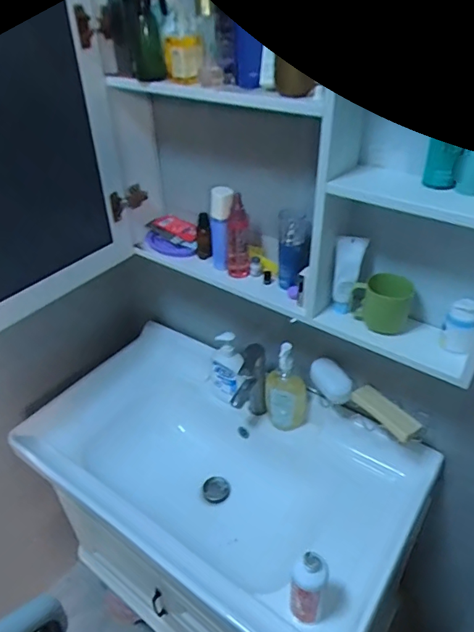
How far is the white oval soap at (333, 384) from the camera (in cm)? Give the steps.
Endpoints: (313, 361), (349, 400)
Physical size ≈ 11.0 cm
Size in pixels = sqrt((349 - 313)^2 + (400 - 361)^2) = 53 px
Focal length ≈ 470 px
Depth = focal length * physical size / size in pixels = 470 * 11.0 / 53 = 97.5 cm
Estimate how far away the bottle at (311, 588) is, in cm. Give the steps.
Endpoints: (314, 552), (300, 622)
Physical size ≈ 11.1 cm
Size in pixels = sqrt((314 - 300)^2 + (622 - 552)^2) = 71 px
Depth = focal length * physical size / size in pixels = 470 * 11.1 / 71 = 73.5 cm
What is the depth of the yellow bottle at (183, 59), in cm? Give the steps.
Endpoints: (185, 35), (185, 84)
Physical size ≈ 7.6 cm
Size in pixels = 84 - 35 = 49 px
Depth = focal length * physical size / size in pixels = 470 * 7.6 / 49 = 72.9 cm
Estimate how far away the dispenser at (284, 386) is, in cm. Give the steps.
Endpoints: (282, 343), (291, 430)
Physical size ≈ 19.4 cm
Size in pixels = sqrt((291 - 282)^2 + (430 - 343)^2) = 87 px
Depth = focal length * physical size / size in pixels = 470 * 19.4 / 87 = 104.8 cm
